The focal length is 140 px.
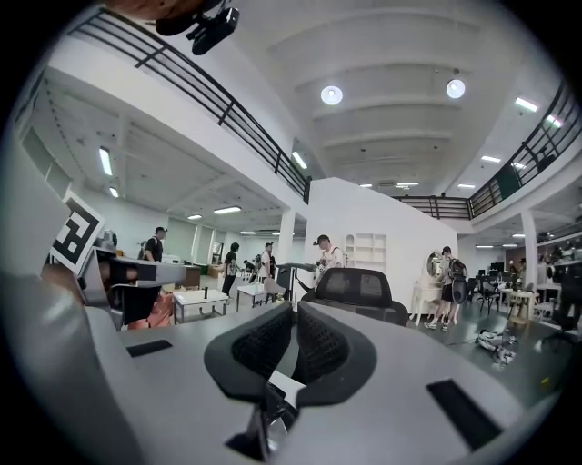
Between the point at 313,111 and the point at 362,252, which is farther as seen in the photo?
the point at 313,111

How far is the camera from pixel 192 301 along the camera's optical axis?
1.38m

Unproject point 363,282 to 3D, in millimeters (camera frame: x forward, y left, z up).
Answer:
(591, -317, -229)

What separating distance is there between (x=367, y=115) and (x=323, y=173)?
114.87 inches

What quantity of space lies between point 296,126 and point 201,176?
3.19 m

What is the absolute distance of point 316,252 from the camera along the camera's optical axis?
11.787ft

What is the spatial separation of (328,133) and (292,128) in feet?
5.24

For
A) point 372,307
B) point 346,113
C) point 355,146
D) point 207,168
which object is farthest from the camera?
point 355,146

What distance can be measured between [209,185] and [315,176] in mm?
4634

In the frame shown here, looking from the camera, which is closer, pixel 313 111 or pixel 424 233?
pixel 424 233

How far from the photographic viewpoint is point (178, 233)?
4619 millimetres

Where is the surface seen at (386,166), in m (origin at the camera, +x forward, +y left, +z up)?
(4.826, -3.782, 2.849)

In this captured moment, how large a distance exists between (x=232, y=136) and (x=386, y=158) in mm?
5563

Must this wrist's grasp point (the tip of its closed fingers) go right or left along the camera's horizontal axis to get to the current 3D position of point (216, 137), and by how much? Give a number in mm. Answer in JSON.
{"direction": "left", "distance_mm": 1094}

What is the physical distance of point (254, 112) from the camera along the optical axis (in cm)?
249.5

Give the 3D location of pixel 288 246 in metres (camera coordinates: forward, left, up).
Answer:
(3.194, 0.164, -0.287)

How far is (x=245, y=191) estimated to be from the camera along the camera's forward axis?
123.25 inches

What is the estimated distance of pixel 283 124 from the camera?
3.48 metres

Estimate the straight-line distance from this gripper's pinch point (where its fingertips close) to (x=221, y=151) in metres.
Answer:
2.21

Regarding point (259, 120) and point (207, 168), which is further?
point (259, 120)

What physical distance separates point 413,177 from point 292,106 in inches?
215.21

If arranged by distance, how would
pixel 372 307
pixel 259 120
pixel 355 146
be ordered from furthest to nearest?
pixel 355 146, pixel 259 120, pixel 372 307

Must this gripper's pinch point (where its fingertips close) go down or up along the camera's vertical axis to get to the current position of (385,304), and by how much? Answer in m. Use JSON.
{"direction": "down", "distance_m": 0.263}

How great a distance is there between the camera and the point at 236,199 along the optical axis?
359.8 centimetres

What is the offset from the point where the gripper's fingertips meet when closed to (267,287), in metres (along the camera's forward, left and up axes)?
(1.939, 0.429, -0.777)

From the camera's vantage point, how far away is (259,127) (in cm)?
243.3

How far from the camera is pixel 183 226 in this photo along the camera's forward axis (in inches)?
188.52
